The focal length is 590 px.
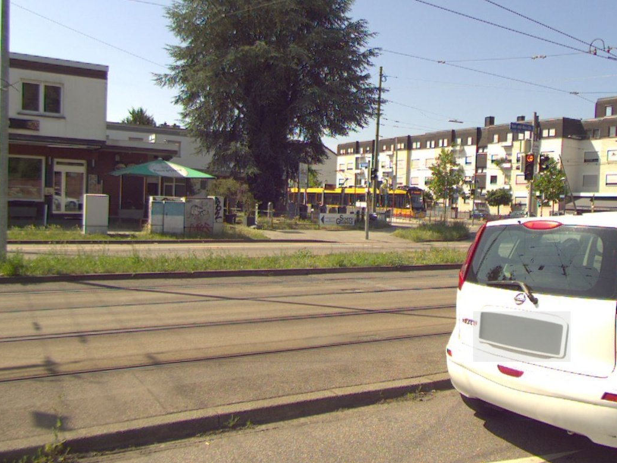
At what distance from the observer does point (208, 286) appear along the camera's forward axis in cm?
970

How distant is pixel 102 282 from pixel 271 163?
2940 centimetres

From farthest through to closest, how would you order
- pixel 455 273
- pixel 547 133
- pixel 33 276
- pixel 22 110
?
pixel 547 133, pixel 22 110, pixel 33 276, pixel 455 273

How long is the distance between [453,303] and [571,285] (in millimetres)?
843

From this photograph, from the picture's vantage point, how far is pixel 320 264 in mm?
12556

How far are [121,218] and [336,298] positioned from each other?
2019 cm

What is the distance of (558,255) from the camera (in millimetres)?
4014

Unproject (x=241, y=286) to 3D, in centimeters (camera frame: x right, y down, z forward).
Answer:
(-112, 89, 980)

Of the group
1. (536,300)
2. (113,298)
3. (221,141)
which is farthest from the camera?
(221,141)

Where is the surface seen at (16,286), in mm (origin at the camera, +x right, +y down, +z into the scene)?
(-4479, 806, 9025)

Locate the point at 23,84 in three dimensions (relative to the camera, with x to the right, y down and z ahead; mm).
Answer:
(-14000, -6914, 28706)

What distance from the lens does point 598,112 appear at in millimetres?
73544

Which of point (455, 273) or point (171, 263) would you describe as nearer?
point (455, 273)

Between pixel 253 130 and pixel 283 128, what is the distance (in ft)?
8.42

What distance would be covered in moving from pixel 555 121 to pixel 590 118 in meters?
4.19

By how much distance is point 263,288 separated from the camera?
31.8 feet

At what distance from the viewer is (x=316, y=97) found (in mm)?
35630

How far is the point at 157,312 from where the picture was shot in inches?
294

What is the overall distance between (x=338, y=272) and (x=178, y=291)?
157 inches

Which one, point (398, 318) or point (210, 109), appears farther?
point (210, 109)

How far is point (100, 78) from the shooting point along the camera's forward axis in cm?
2646

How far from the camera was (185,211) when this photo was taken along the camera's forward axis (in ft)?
74.7

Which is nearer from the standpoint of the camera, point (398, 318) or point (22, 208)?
point (398, 318)
